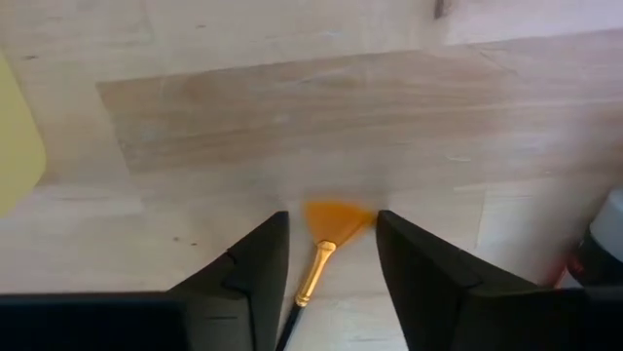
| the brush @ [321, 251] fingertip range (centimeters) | 1.1 |
